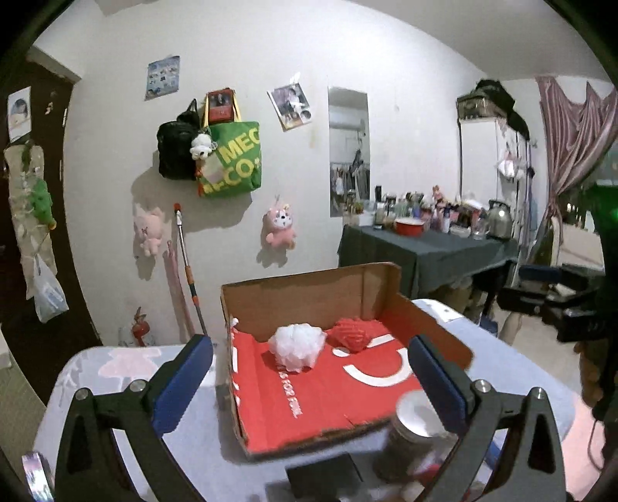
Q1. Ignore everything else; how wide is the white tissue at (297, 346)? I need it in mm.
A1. around 81 millimetres

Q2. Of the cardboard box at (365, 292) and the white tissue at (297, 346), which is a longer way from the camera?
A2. the cardboard box

